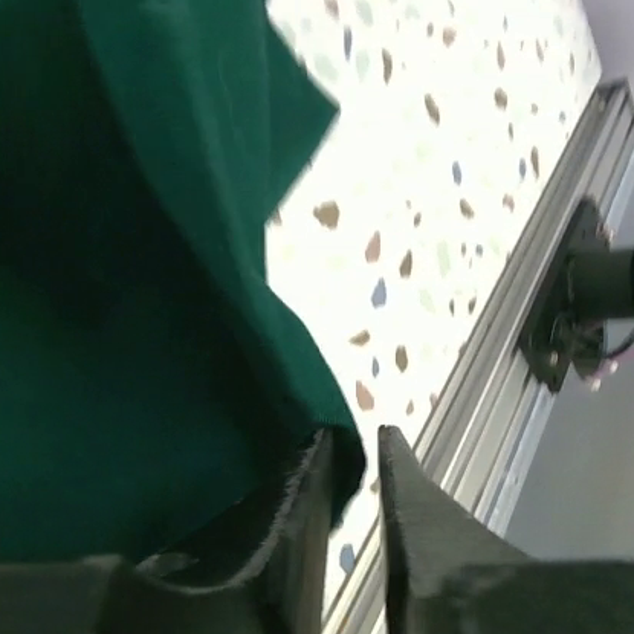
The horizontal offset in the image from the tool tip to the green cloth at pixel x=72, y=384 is 9.0 cm to the left.
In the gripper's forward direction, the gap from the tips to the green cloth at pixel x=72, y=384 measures 3.1 cm.
